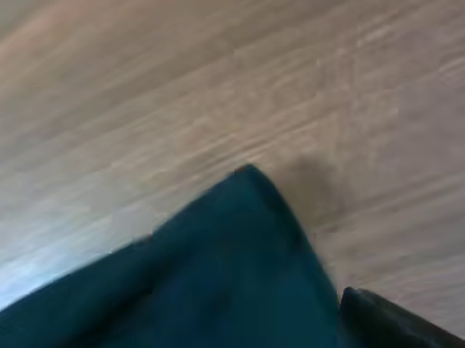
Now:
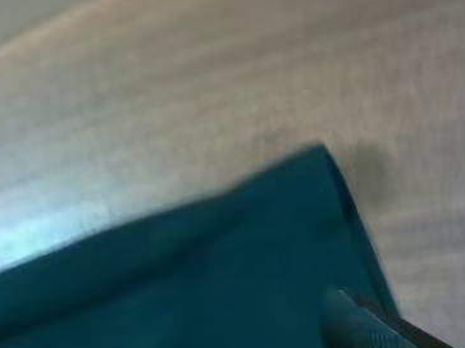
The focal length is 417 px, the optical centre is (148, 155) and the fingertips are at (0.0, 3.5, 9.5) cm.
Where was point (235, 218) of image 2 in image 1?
[176, 258]
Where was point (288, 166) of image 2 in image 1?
[220, 195]
